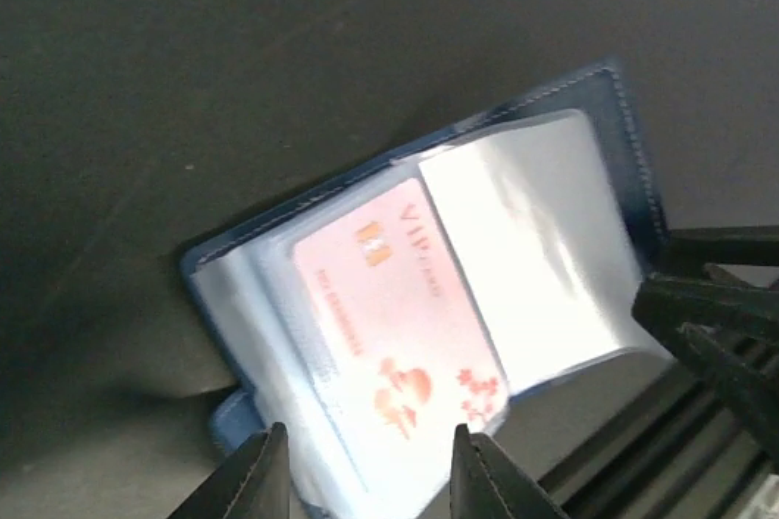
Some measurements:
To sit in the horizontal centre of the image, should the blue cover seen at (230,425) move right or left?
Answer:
right
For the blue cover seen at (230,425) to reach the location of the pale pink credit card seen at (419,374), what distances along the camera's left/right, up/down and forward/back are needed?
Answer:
right: 5.3 cm; up: 1.0 cm; forward: 2.1 cm
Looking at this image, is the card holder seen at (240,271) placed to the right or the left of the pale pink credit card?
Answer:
left
